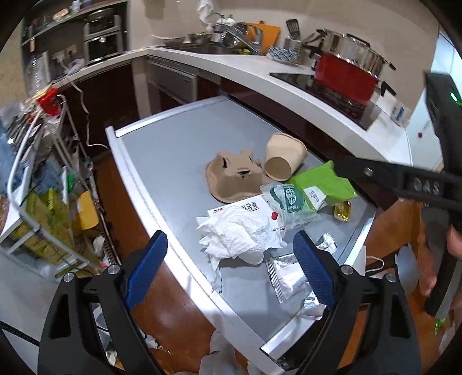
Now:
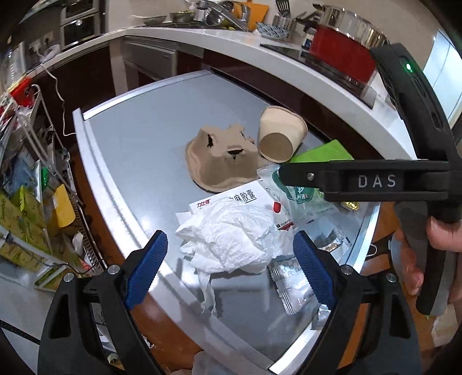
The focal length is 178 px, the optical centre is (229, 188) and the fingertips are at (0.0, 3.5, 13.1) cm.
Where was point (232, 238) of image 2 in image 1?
[236, 232]
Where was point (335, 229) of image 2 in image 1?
[324, 235]
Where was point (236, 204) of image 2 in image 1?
[241, 210]
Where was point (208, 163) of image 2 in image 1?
[223, 180]
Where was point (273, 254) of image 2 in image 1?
[265, 246]
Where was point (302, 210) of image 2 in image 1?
[291, 217]
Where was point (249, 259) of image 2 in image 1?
[246, 248]
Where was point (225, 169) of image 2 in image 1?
[235, 185]
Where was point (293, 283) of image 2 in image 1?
[284, 274]
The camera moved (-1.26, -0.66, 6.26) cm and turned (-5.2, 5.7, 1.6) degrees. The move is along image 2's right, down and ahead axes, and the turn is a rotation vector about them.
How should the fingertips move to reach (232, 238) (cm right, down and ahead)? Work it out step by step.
Match in image 1: (236, 232)
Lens distortion: small
Without the rotation = (236, 232) rotated by (5.2, -5.7, -1.6) degrees = (219, 215)
Shift in y = 215 - 238 = -23 px
Pixels from centre = 215 - 188 = 27 px
Depth = (focal length · move down - pixels from centre · move ahead) / shift = (178 · (-0.66) - 27 · 6.26) / (-23) = (-117.48 - 169.02) / (-23) = -286.5 / (-23) = 12.5 cm
Right of the camera = (x - centre x) · depth / focal length = (232 - 229) · 12.5 / 178 = 0.2 cm
Down from the camera = (y - centre y) · depth / focal length = (238 - 188) · 12.5 / 178 = 3.5 cm
From the fingertips = (right, down, depth) - fingertips = (0.2, 3.5, 12.5) - (0.0, 3.5, 13.1) = (0.2, 0.0, -0.6) cm
Between the fingers? yes
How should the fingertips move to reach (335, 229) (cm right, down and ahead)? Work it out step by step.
Match in image 1: (324, 235)
Lens distortion: too large to triangulate
Estimated depth ≈ 19.0 cm
Right of the camera ≈ 13.3 cm
Down from the camera ≈ 5.2 cm
From the fingertips = (right, down, depth) - fingertips = (13.3, 5.2, 19.0) - (0.0, 3.5, 13.1) = (13.3, 1.7, 5.9) cm
Between the fingers? no
